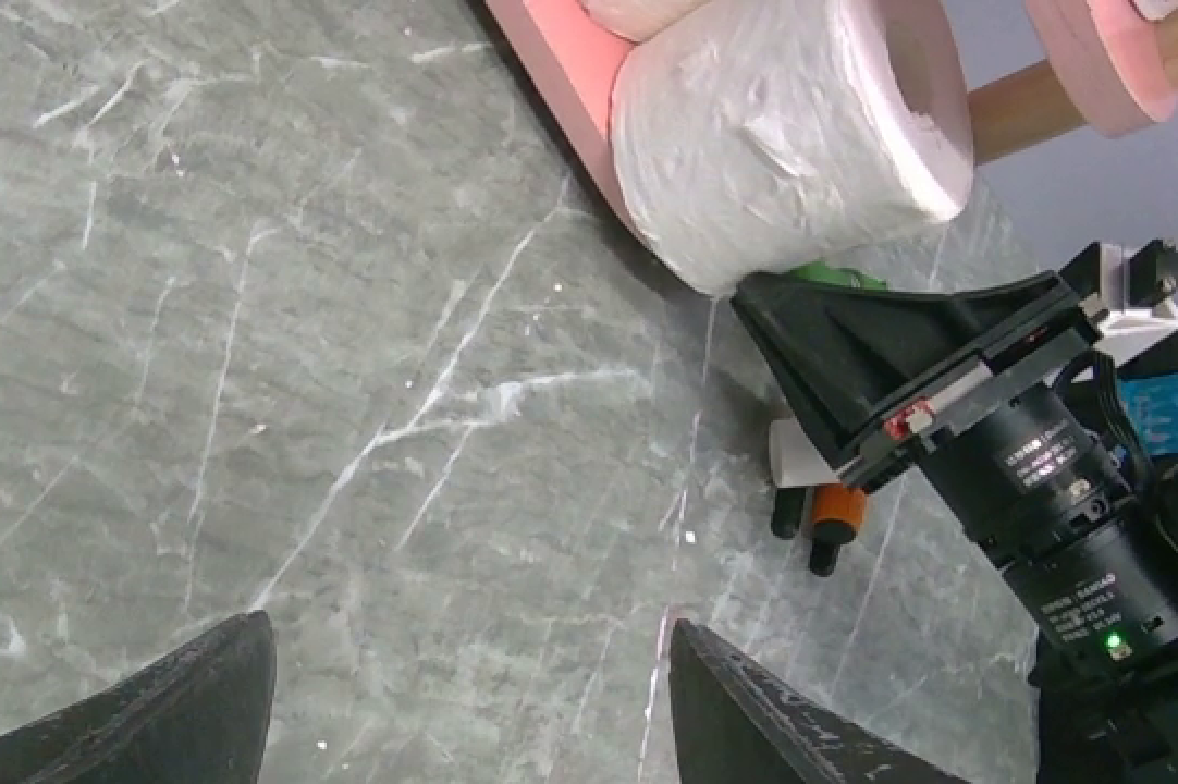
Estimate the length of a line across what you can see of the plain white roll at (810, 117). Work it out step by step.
Physical size ≈ 13.6 cm
Endpoints: (619, 177), (960, 71)
Size in pixels = √((960 − 619)² + (177 − 71)²) = 357 px
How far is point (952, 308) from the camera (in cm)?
36.6
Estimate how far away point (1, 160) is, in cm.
24.6
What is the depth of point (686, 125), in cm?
34.9
